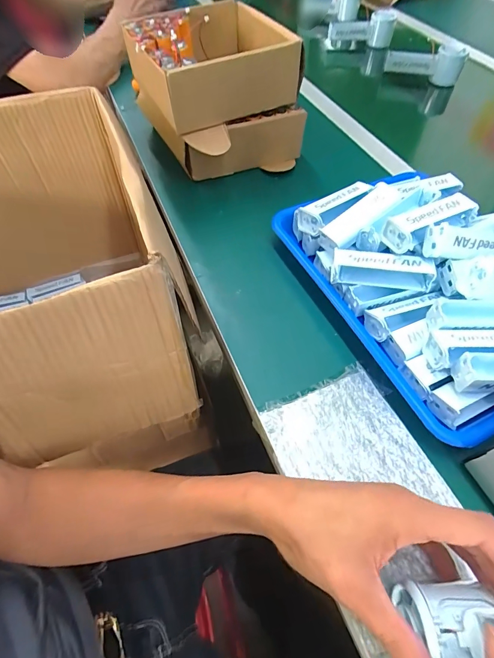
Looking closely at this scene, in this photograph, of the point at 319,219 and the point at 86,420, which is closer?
the point at 86,420

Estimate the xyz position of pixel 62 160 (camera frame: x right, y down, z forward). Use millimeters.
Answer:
(-291, -266, 566)

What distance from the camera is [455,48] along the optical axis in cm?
68.0

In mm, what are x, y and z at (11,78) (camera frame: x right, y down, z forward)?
(-428, -454, 651)

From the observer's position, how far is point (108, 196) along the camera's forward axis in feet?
2.06

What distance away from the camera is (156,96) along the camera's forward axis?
1.749 feet

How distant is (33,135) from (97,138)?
0.284ft

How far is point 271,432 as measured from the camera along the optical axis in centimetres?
32.9

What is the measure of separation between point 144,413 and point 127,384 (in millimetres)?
47

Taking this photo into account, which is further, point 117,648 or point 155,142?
point 155,142

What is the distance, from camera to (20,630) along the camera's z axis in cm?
29.4

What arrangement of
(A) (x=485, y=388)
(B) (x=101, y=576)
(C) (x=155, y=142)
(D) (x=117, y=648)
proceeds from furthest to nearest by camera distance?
(C) (x=155, y=142) → (B) (x=101, y=576) → (D) (x=117, y=648) → (A) (x=485, y=388)

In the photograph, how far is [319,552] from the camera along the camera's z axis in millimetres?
223

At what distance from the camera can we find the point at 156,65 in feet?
1.47

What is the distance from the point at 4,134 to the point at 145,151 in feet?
0.71

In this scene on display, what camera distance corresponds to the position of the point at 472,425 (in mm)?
312

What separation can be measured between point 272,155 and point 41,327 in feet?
1.38

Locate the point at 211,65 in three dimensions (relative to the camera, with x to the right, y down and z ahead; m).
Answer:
(-0.041, -0.304, 0.414)

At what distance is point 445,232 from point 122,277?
303 mm

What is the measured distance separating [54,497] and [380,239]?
392 mm

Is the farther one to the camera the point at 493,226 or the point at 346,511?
the point at 493,226

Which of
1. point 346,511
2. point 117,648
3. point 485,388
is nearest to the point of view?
point 346,511

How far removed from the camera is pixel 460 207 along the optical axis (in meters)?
0.38
